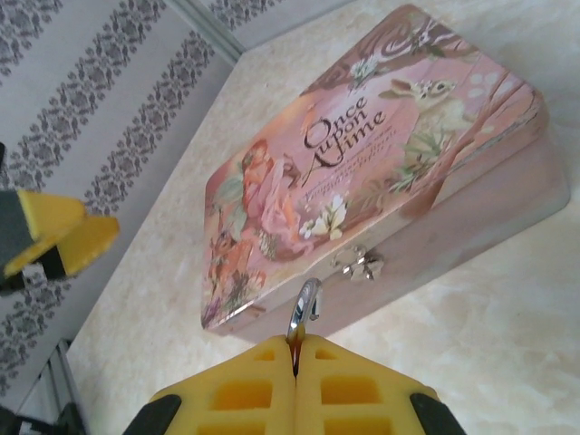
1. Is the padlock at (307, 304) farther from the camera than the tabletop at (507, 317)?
no
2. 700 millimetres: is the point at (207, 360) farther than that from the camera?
no
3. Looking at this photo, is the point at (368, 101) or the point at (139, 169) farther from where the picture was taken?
the point at (139, 169)
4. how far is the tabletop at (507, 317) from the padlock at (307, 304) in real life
approximately 168 millimetres
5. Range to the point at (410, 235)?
approximately 203 millimetres
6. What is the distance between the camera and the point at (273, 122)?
approximately 331 millimetres
